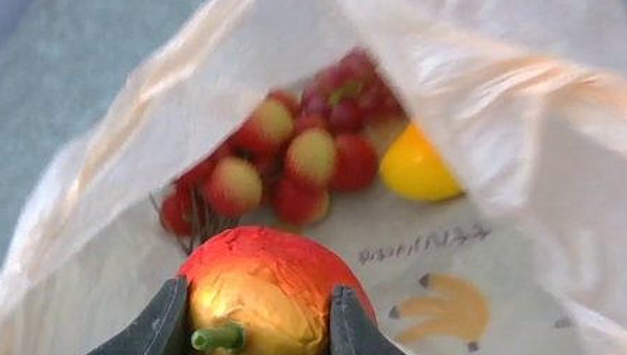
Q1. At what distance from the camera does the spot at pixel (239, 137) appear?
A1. Roughly 40.6 cm from the viewpoint.

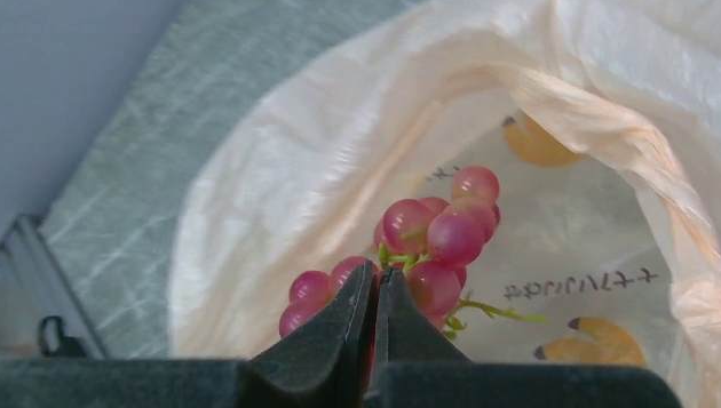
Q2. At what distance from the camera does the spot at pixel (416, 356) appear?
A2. Roughly 7.9 cm from the viewpoint.

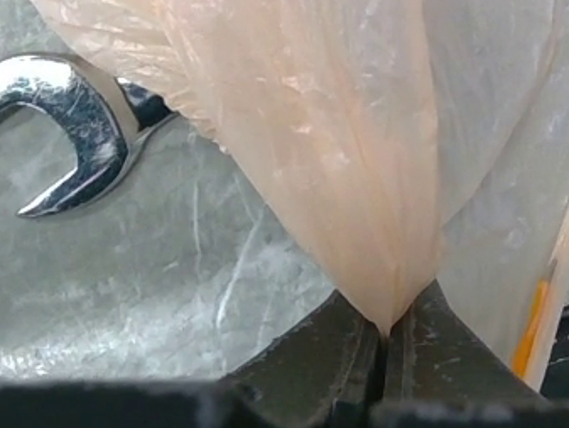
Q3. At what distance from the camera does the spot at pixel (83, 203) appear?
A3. Roughly 24.1 cm from the viewpoint.

